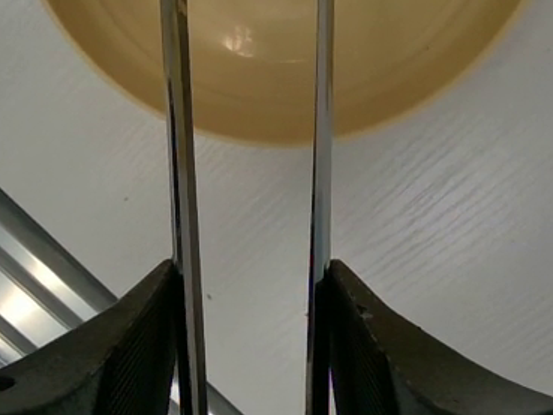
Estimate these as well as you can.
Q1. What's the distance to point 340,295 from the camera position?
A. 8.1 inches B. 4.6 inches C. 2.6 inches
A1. B

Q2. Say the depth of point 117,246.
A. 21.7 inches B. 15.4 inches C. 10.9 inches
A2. C

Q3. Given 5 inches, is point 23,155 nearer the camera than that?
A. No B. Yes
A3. A

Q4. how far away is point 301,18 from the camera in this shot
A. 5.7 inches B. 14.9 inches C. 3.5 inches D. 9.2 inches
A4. D

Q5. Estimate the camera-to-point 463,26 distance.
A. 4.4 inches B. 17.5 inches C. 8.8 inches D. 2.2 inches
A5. C

